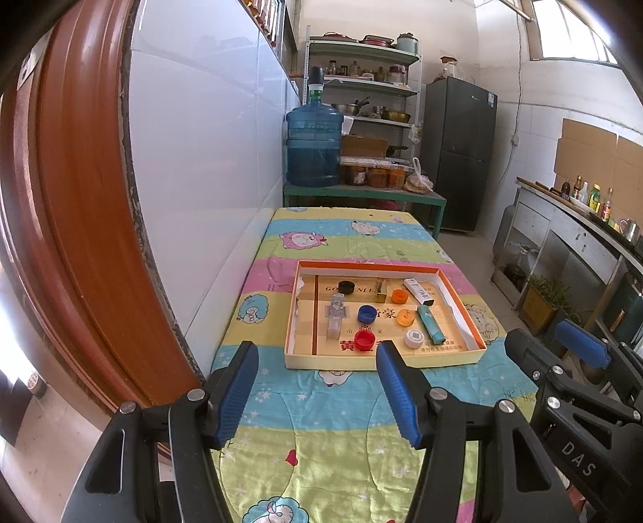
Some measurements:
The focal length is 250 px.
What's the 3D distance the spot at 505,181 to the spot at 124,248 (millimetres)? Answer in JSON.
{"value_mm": 2571}
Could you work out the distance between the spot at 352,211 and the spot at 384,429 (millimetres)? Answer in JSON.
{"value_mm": 733}
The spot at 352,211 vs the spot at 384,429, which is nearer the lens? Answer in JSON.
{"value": "spot at 384,429"}
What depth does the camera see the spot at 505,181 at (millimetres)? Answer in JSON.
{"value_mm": 1657}
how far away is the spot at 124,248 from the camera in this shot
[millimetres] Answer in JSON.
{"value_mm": 150}
